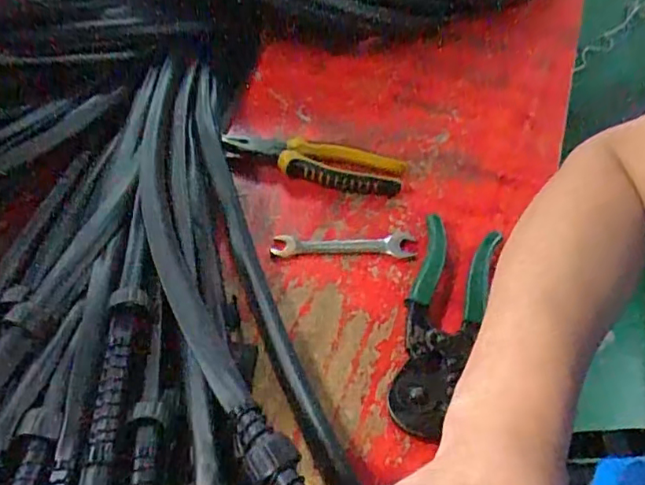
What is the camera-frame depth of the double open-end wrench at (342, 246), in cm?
52.2
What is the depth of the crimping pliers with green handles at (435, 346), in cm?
46.8
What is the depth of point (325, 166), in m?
0.581
